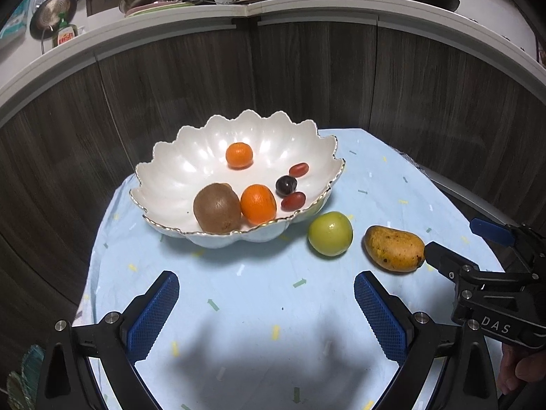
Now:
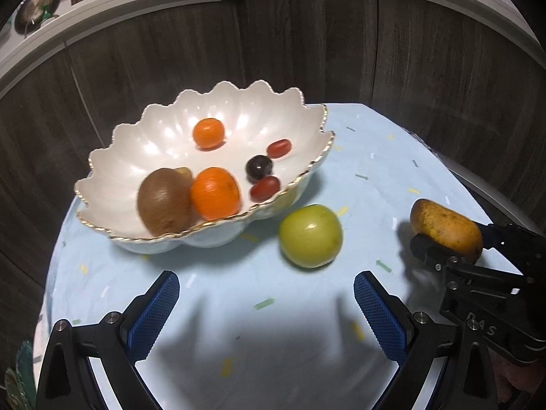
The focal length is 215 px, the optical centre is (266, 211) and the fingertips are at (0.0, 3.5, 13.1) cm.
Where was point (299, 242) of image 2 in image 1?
[324, 237]
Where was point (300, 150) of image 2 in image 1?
[316, 172]
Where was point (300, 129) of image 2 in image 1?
[315, 154]
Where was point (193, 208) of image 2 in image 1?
[242, 214]
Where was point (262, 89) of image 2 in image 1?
[282, 119]
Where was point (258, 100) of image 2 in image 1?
[279, 128]
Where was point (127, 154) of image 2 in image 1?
[167, 169]
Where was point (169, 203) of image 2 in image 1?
[229, 210]
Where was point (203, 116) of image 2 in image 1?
[231, 139]
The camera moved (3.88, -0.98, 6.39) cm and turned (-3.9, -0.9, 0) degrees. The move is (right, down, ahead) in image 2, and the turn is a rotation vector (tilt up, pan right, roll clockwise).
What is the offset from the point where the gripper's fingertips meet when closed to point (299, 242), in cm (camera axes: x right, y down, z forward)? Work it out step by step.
In image 1: (324, 237)
Lens distortion: too large to triangulate
Estimated depth ≈ 14.1 cm
Right of the camera = (x − centre x) × depth / focal length = (299 − 266) × 14.1 / 215 = 2.2 cm
Down from the camera = (y − centre y) × depth / focal length = (242 − 211) × 14.1 / 215 = 2.0 cm
From the fingertips = (right, down, depth) − fingertips = (2.2, 2.0, 14.1) − (0.0, 3.5, 13.1) = (2.2, -1.5, 1.0) cm
If I closed now, would that point be between the fingertips? maybe
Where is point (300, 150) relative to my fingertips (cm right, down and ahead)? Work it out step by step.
In image 1: (316, 172)
Lens distortion: too large to triangulate
Estimated depth ≈ 22.5 cm
Right of the camera ≈ 3.7 cm
Down from the camera ≈ -6.6 cm
From the fingertips = (right, down, depth) − fingertips = (3.7, -6.6, 22.5) − (0.0, 3.5, 13.1) = (3.7, -10.1, 9.4) cm
If I closed now, would that point be between the fingertips? no
